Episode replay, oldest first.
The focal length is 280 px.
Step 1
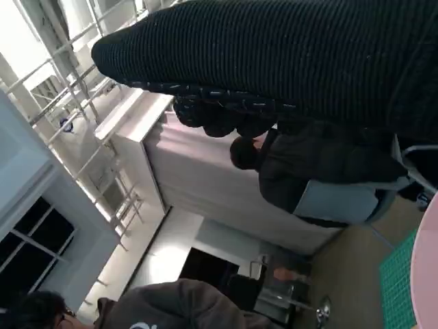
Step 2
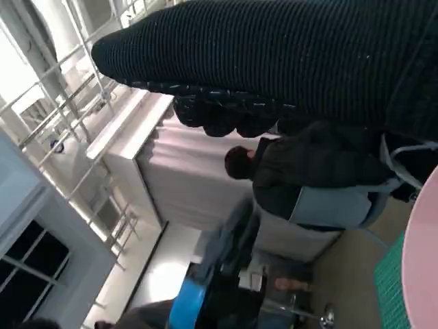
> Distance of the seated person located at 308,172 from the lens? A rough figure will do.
around 101cm
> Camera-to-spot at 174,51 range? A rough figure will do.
around 7cm
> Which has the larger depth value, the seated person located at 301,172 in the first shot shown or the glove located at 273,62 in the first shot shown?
the seated person
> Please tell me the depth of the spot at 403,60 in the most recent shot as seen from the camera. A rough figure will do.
around 5cm
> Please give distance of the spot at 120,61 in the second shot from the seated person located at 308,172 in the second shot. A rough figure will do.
around 100cm
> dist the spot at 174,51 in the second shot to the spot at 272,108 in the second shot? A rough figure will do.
around 3cm
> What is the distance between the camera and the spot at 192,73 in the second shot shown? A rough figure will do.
around 7cm
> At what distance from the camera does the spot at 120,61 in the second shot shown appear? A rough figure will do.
around 7cm
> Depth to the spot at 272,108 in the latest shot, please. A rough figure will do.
around 7cm
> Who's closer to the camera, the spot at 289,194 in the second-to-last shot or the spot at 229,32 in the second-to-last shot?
the spot at 229,32 in the second-to-last shot
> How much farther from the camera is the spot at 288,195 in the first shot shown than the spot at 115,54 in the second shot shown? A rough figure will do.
100cm
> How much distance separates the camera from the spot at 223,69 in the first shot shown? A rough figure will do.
around 7cm
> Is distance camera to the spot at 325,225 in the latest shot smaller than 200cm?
yes
